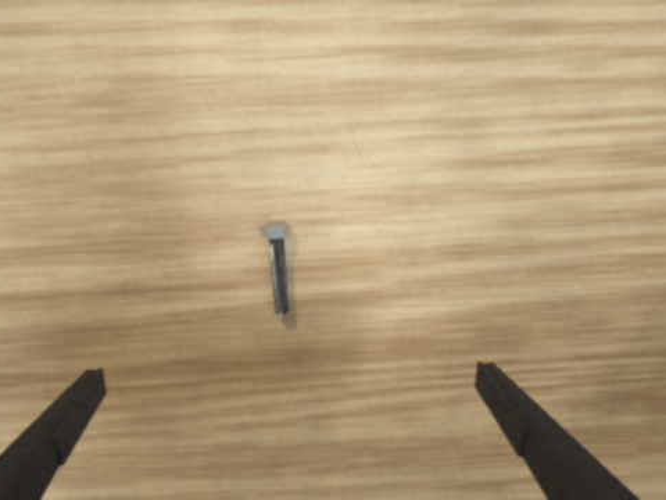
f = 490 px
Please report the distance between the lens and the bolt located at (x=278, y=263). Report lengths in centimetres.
24.0 centimetres

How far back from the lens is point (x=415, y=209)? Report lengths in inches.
9.7 inches

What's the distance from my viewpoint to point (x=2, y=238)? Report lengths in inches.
9.2 inches

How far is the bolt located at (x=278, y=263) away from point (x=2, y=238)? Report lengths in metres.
0.138 metres

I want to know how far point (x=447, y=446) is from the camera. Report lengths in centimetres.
29.4 centimetres

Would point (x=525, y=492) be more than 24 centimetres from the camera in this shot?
Yes

